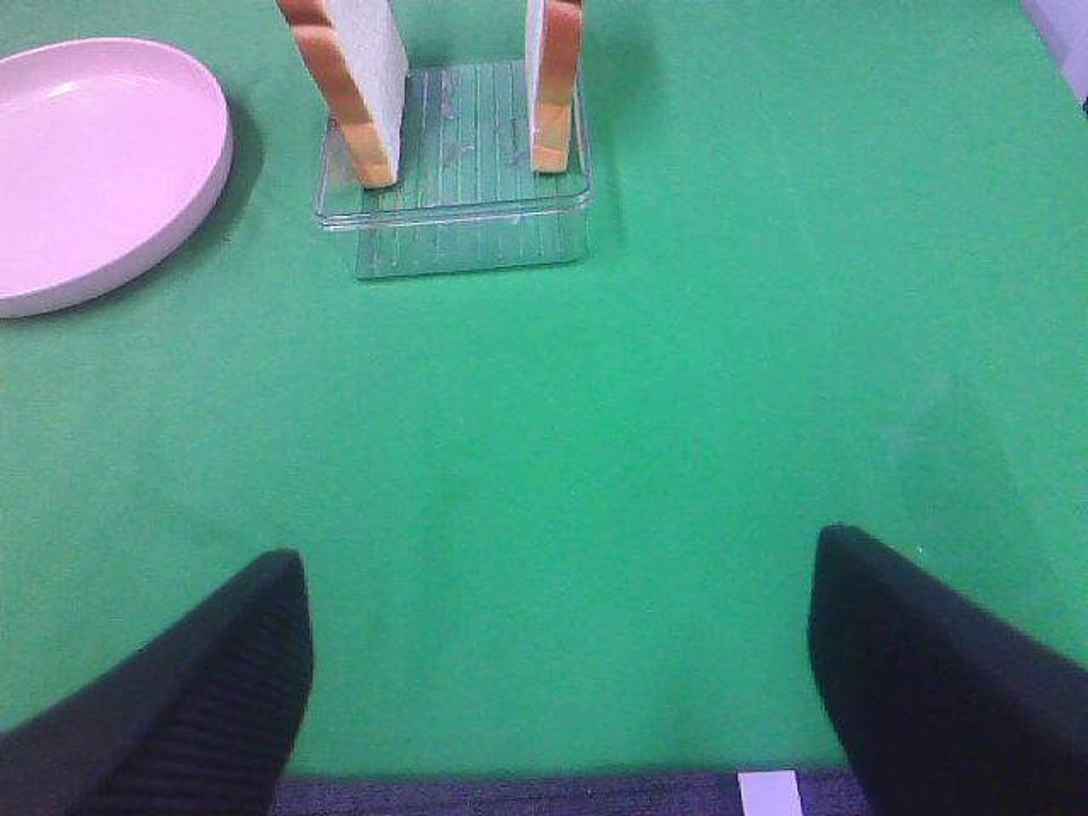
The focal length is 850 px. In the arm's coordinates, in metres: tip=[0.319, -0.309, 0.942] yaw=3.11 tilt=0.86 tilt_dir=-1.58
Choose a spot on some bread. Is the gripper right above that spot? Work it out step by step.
Bread: pixel (349, 41)
Where the gripper would land: (541, 748)
Error right in the picture ≈ -0.084 m
Error up in the picture ≈ 0.283 m
Picture right, in the arm's axes = (cos(yaw), sin(yaw)) = (cos(3.11), sin(3.11)) = (-1.000, 0.032)
Picture up, in the arm's axes = (-sin(yaw), cos(yaw)) = (-0.032, -1.000)
Move = error right × picture right + error up × picture up = -0.084 × (-1.000, 0.032) + 0.283 × (-0.032, -1.000) = (0.075, -0.286) m
New position = tip + move = (0.319, -0.309) + (0.075, -0.286) = (0.394, -0.595) m
Length of the move = √(0.075² + (-0.286)²) = 0.296 m
Lined up (within 0.02 m)? 0.296 ≥ 0.02, so no
